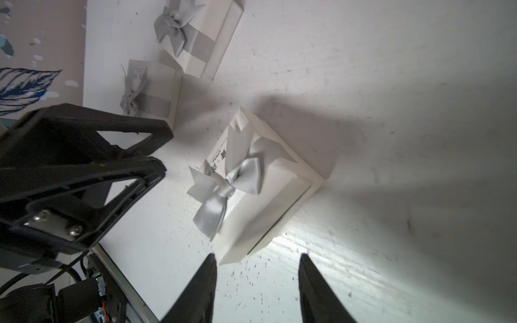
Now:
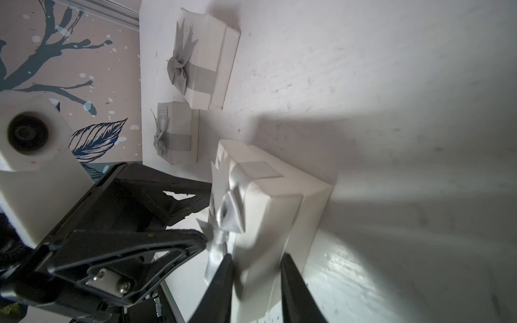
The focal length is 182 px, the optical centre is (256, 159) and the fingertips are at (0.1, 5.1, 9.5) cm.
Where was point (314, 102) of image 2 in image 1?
[309, 88]
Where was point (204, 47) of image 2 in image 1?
[209, 14]
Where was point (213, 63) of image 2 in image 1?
[214, 32]
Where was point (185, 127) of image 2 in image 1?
[165, 92]
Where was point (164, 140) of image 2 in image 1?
[138, 102]
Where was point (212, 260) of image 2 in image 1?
[209, 208]
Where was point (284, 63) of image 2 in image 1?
[286, 50]
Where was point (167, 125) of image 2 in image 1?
[145, 86]
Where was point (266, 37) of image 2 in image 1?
[271, 23]
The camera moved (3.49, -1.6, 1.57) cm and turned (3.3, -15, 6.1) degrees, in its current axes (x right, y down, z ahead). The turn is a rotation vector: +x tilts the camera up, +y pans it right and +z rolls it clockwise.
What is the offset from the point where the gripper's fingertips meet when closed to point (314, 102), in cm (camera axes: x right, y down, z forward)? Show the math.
Same point in image 1: (309, 88)
Lens distortion: small
With the camera's turn undone = (309, 88) rotated by (-3.3, 15, -6.1) degrees = (356, 84)
Shift in x = 356 - 314 = 42 px
Pixels from centre = 356 - 256 = 100 px
Depth = (focal length * move right - pixels from centre * move ahead) / shift = (182 * 3.49 - 100 * 1.57) / 42 = (635.18 - 157) / 42 = 478.18 / 42 = 11.4 cm
Right of the camera ≈ 3.6 cm
Down from the camera ≈ -3.4 cm
From the fingertips = (right, down, depth) - fingertips = (3.6, -3.4, 11.4) - (0.1, 5.1, 9.5) = (3.5, -8.5, 1.9) cm
Between the fingers? no
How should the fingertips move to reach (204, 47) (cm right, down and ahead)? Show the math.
Same point in image 1: (209, 14)
Lens distortion: small
With the camera's turn undone = (209, 14) rotated by (-3.3, 15, -6.1) degrees = (245, 39)
Shift in x = 245 - 204 = 41 px
Pixels from centre = 245 - 256 = -11 px
Depth = (focal length * move right - pixels from centre * move ahead) / shift = (182 * 3.49 - (-11) * 1.57) / 41 = (635.18 - (-17.27)) / 41 = 652.45 / 41 = 15.9 cm
Right of the camera ≈ -4.6 cm
Down from the camera ≈ -9.2 cm
From the fingertips = (right, down, depth) - fingertips = (-4.6, -9.2, 15.9) - (0.1, 5.1, 9.5) = (-4.7, -14.3, 6.4) cm
Between the fingers? no
